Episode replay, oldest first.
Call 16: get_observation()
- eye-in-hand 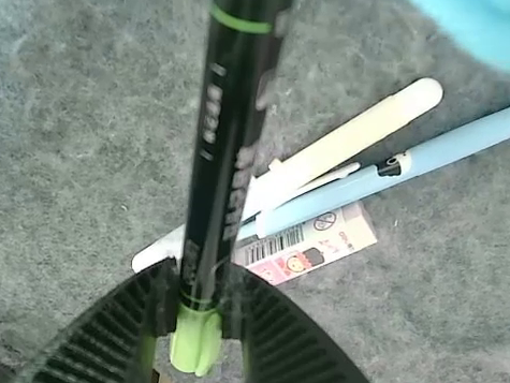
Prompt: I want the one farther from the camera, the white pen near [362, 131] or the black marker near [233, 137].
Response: white pen

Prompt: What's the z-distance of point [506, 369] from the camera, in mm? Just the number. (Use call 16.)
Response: 269

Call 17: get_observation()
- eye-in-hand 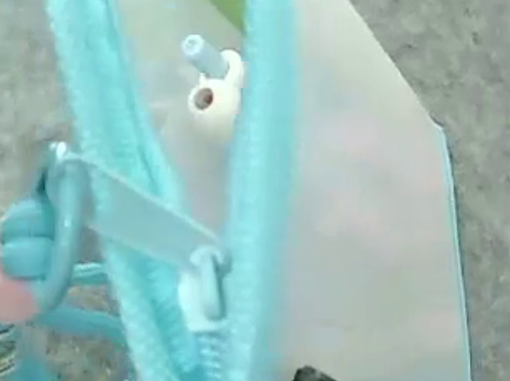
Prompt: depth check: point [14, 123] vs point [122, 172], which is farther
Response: point [14, 123]

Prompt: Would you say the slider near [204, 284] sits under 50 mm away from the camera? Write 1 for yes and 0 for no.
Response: 0

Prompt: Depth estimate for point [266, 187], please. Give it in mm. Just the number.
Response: 127

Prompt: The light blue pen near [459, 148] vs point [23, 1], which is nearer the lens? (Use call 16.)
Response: point [23, 1]

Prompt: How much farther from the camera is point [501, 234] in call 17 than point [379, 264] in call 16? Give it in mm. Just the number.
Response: 80

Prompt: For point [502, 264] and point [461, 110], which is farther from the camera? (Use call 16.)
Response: point [502, 264]

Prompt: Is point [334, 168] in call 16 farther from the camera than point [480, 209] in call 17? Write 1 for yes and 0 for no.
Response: 0

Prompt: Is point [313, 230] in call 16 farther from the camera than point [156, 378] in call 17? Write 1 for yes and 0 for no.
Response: 1

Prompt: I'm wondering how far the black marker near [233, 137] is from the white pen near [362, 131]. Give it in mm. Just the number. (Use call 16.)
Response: 111

